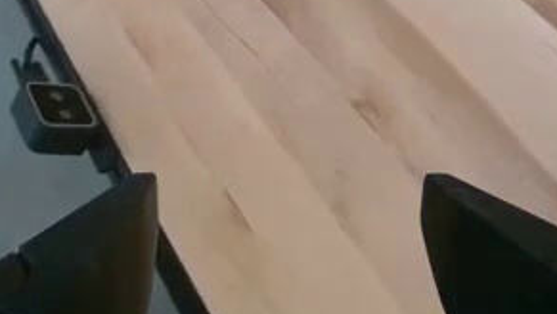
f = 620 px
Input: What is the depth value of point (414, 150)?
Output: Around 12.0 inches.
Input: How far does the camera sit from point (209, 154)?
Output: About 15.0 inches.
Input: Give me the depth of point (504, 43).
Output: Close to 11.1 inches.
Input: Is distance camera to point (356, 201) smaller than 8 inches?
Output: no
